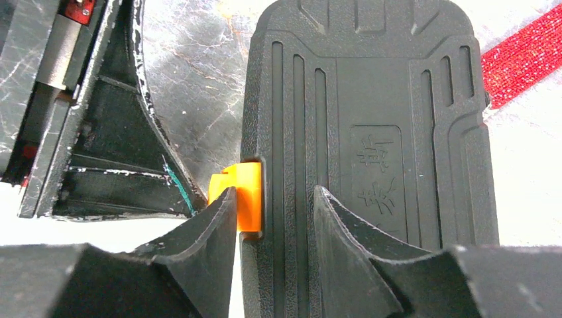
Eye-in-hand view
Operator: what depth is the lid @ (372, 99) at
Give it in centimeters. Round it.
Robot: 16
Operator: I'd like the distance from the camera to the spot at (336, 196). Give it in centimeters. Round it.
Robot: 15
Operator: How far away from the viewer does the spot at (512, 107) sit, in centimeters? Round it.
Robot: 23
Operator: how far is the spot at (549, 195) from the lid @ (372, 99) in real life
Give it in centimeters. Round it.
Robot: 18
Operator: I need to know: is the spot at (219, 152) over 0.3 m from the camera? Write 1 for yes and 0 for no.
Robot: 0
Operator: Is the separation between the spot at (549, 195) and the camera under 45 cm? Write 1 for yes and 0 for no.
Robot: 1
